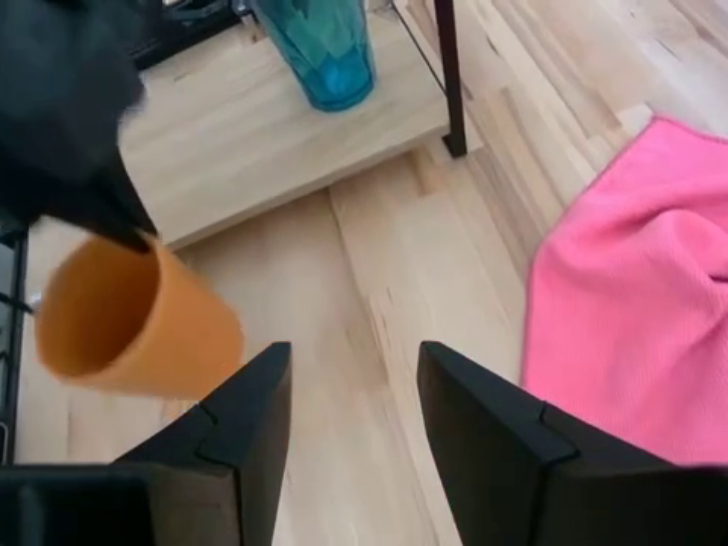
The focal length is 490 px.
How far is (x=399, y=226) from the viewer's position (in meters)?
0.404

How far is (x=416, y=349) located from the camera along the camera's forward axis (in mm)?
357

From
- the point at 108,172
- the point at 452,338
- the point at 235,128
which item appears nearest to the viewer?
the point at 108,172

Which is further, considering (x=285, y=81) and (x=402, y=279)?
(x=285, y=81)

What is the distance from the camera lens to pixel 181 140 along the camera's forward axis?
1.479ft

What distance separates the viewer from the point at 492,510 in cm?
7.5

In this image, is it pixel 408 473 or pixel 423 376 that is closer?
pixel 423 376

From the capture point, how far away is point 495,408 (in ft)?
0.247

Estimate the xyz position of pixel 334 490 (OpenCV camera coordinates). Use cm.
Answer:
(-2.0, 14.6, 32.7)

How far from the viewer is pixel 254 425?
0.216 feet

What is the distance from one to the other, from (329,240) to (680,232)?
24.2 cm

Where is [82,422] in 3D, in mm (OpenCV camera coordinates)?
(-240, 128, 394)

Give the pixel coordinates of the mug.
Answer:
(131, 325)

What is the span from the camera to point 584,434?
0.069m

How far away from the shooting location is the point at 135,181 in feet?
1.451

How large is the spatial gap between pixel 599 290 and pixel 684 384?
71 millimetres

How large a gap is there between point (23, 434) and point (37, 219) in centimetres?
31.0

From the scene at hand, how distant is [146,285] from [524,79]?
356mm
